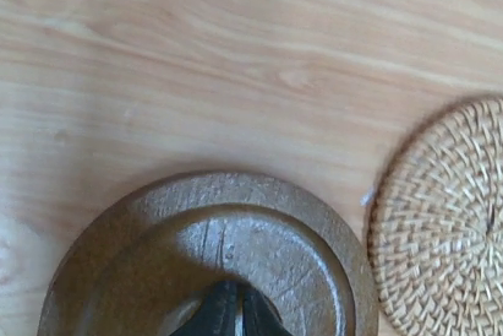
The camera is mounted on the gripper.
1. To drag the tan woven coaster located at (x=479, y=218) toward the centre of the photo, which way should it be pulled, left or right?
left
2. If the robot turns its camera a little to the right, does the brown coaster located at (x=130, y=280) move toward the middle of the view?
no
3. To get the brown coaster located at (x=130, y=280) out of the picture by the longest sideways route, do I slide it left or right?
right
